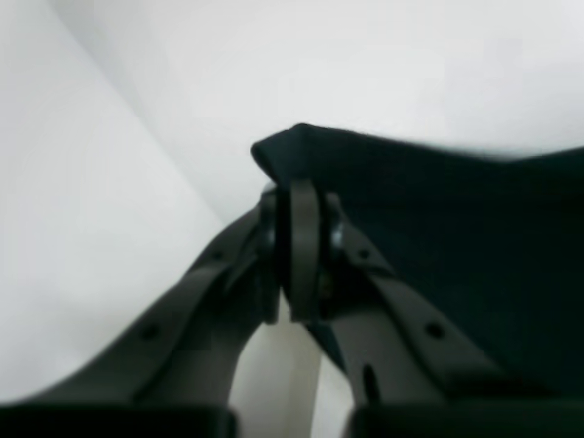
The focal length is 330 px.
Input: Between point x=243, y=250 and point x=192, y=333, how far is it in centimeters?
Output: I get 2.9 cm.
Input: Say the depth of point x=431, y=330. Measure in centimeters.
Output: It's 6.3 cm away.
Input: What is the direct line distance between point x=146, y=231 and point x=340, y=405 in centimeters?
Output: Best guess: 47.8 cm.
Input: Between point x=266, y=297 and point x=340, y=405, how much farther out is the latter in centimeters?
Output: About 51.8 cm.
Input: Which would the camera see as farther away: point x=192, y=333 or point x=39, y=316?
Output: Probably point x=39, y=316.
Input: How far from the camera would you say point x=243, y=250 is in centimeters?
Output: Point x=243, y=250 sits about 9.0 cm away.
Input: Report the depth value at point x=146, y=231. Measure in centimeters.
Output: Somewhere near 57.1 cm.
Input: how far is it point x=266, y=297 to point x=39, y=316
Measure in centimeters.
Output: The distance is about 48.7 cm.
